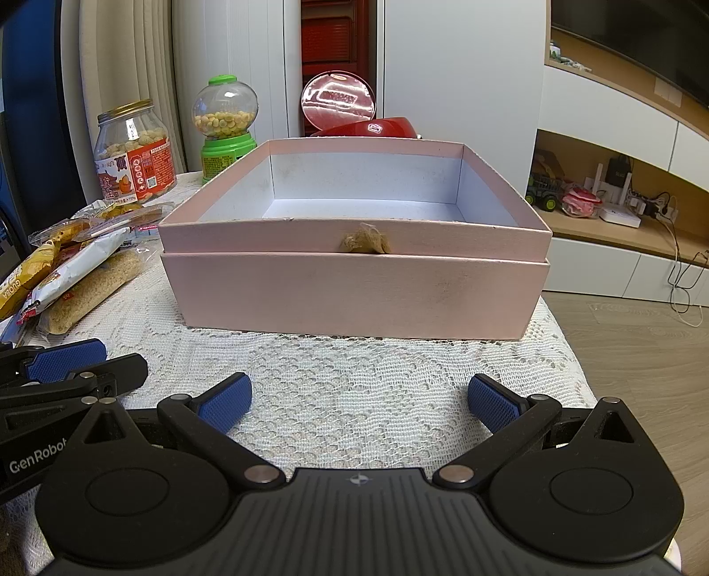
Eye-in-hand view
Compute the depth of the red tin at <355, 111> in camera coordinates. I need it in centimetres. 76.7 cm
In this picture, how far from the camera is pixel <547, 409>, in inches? 3.1 in
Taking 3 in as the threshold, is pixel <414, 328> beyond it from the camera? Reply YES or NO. YES
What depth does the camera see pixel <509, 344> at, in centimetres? 17.2 cm
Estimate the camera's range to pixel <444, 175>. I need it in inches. 12.2 in
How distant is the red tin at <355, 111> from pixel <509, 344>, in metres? 0.789 m
